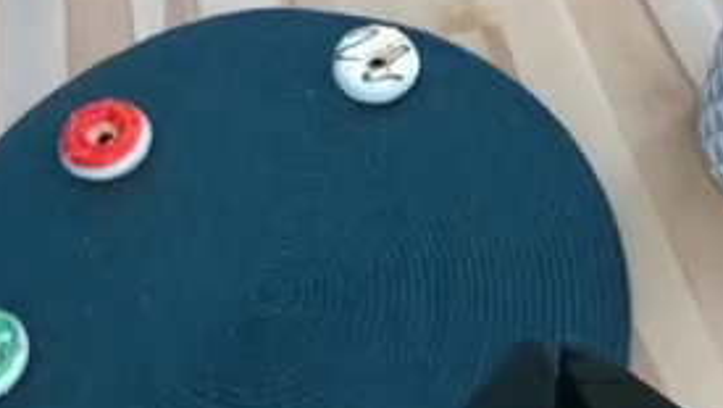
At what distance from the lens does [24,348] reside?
452mm

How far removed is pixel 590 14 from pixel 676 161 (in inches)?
4.56

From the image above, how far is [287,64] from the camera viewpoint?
0.527 metres

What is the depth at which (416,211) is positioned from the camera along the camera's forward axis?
1.529 ft

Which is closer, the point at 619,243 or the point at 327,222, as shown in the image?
the point at 619,243

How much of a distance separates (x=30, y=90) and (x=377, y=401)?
0.294 meters

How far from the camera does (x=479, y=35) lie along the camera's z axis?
524mm

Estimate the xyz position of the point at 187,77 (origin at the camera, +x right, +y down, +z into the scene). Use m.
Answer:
(-0.100, -0.074, 0.533)

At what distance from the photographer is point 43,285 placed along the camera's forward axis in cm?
47.6

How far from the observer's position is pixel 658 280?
1.406 ft

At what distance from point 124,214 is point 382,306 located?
0.154m

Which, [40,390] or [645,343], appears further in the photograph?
[40,390]

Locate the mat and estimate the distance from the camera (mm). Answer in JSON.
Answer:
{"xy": [282, 325], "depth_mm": 446}

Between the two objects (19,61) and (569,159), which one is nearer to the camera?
(569,159)

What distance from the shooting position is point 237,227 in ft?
1.564

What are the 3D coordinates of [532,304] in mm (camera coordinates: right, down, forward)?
(88, 51, 430)

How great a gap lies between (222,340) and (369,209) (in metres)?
0.103

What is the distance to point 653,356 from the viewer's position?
40.9cm
